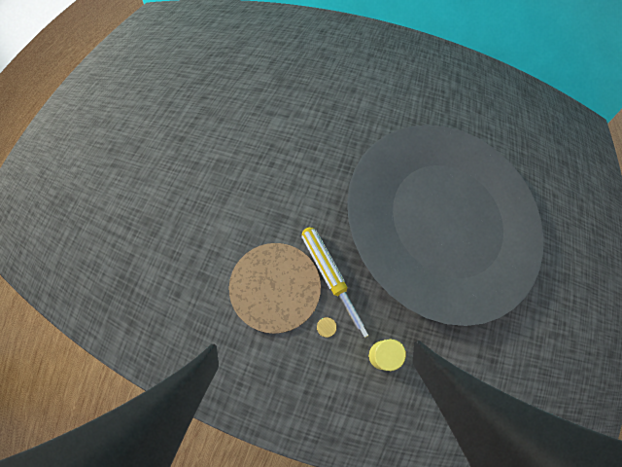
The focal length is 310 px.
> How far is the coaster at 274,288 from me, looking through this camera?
0.318 meters or so.
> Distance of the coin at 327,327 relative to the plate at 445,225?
I'd say 0.180 meters.
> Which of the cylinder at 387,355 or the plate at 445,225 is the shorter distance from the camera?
The cylinder, by the look of it.
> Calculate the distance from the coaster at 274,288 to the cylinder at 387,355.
It's about 0.131 meters.
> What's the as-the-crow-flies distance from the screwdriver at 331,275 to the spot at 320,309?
Looks like 0.038 meters.
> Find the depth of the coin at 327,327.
I'd say 0.305 meters.
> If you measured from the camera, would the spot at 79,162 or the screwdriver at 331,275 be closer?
I'd say the screwdriver at 331,275.
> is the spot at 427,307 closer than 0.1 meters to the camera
No
